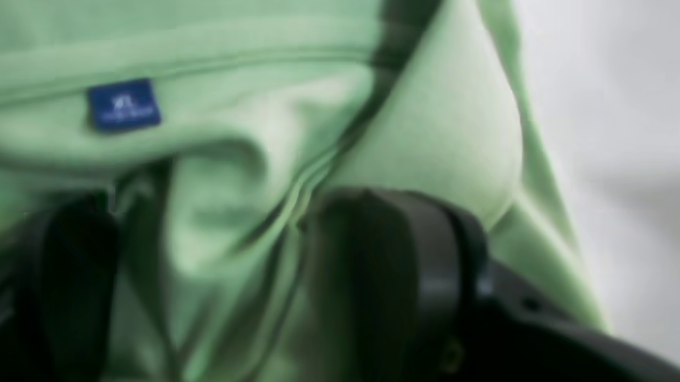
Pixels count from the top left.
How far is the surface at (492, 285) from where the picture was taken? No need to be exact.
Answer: 83 mm
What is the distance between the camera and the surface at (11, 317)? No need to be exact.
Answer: 69 mm
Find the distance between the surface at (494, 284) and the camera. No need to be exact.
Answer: 84 mm
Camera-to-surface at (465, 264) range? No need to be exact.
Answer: 84 mm
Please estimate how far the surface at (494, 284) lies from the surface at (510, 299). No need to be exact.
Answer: 4 mm
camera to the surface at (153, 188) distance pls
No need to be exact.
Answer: 106 mm
